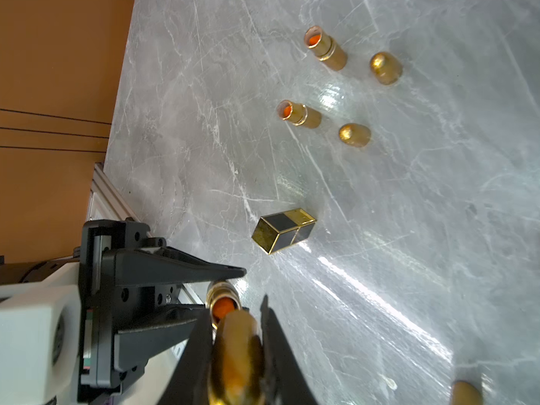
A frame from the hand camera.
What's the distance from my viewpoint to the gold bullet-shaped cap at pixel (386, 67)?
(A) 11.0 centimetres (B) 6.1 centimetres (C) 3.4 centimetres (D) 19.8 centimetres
D
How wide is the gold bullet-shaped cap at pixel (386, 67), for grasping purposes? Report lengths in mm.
20 millimetres
